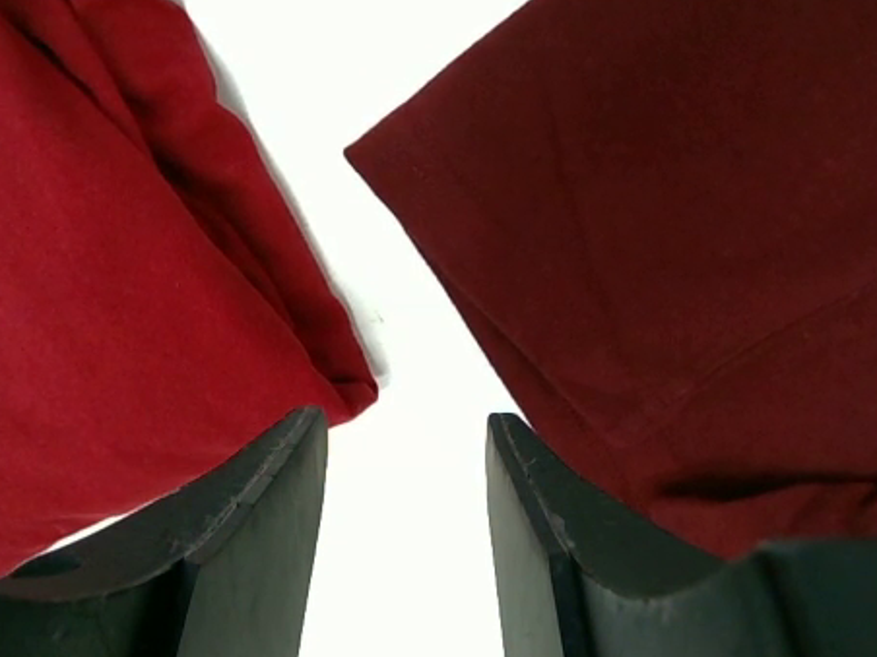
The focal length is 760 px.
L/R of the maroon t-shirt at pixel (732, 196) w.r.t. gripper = right
